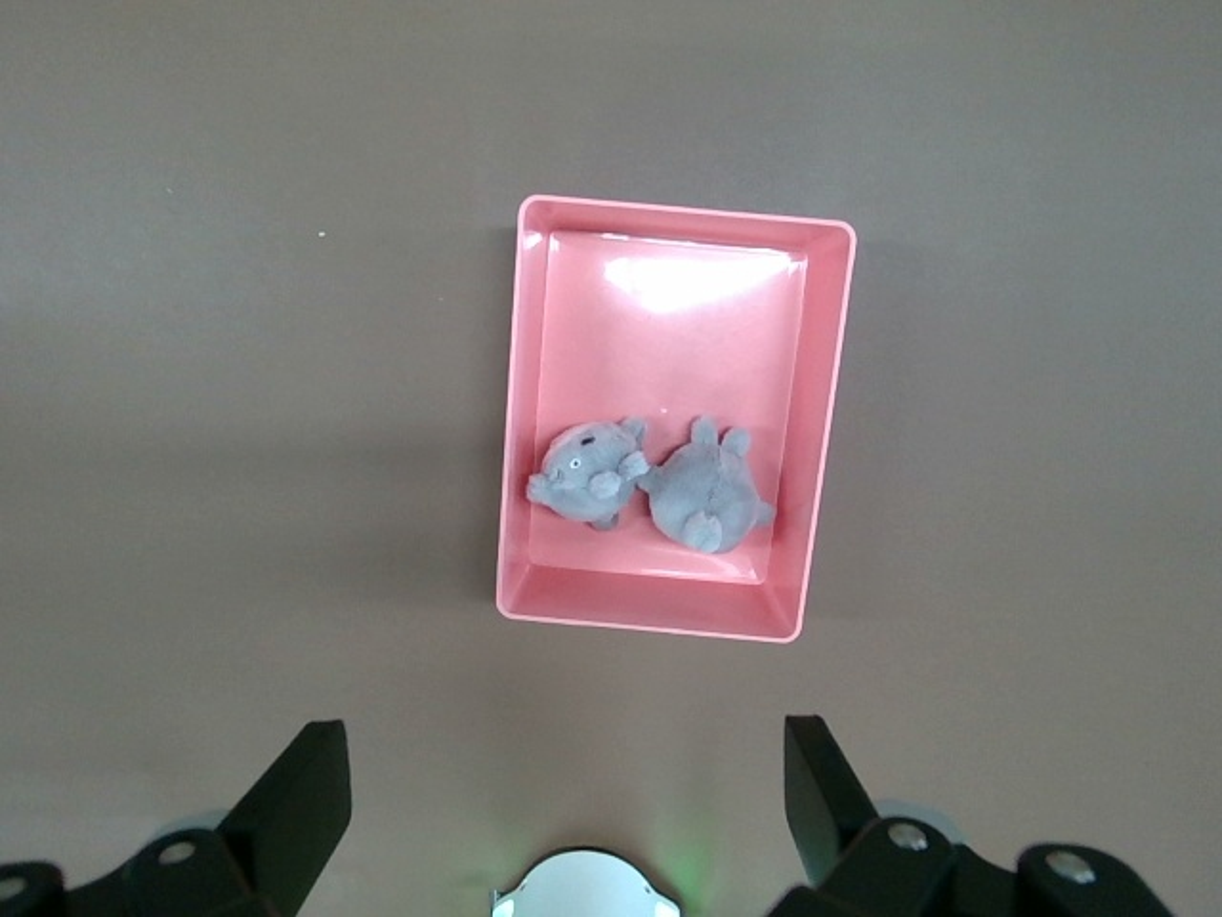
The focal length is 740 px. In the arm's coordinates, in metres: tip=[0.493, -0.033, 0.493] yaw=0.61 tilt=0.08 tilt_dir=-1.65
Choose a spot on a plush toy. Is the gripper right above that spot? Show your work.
Plush toy: pixel (596, 463)
Spot straight below the gripper: (626, 433)
Offset right in the image ~ -0.023 m
Offset up in the image ~ -0.018 m
Image right, in the arm's axes = (cos(yaw), sin(yaw)) = (cos(0.61), sin(0.61)) = (0.820, 0.573)
Image up, in the arm's axes = (-sin(yaw), cos(yaw)) = (-0.573, 0.820)
Move = offset right * image right + offset up * image up = -0.023 * (0.820, 0.573) + (-0.018) * (-0.573, 0.820) = (-0.009, -0.028) m
New position = tip + move = (0.493, -0.033) + (-0.009, -0.028) = (0.484, -0.061) m
Distance to move = sqrt((-0.009)**2 + (-0.028)**2) = 0.029 m
Lined up (within 0.02 m)? 0.029 >= 0.02, so no
